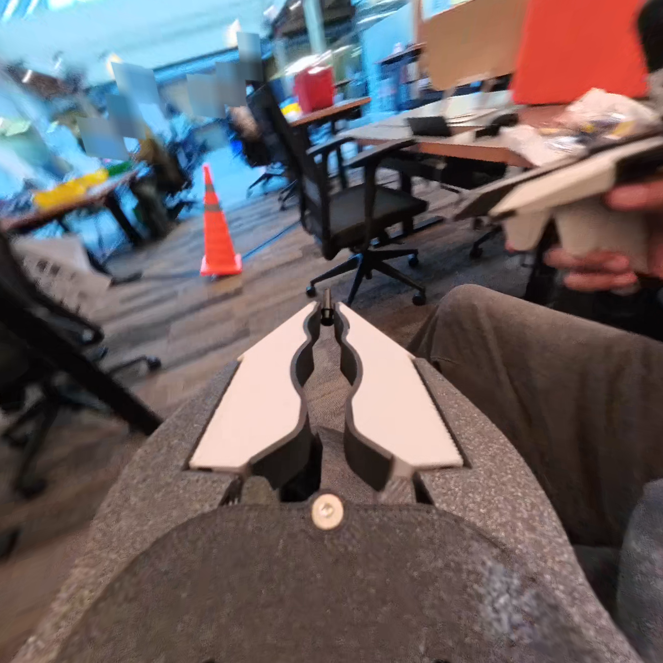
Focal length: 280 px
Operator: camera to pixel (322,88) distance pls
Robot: approx. 2.58 m
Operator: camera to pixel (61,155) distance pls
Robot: approx. 3.77 m
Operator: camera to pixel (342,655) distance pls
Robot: approx. 0.04 m
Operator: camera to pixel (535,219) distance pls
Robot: approx. 0.22 m
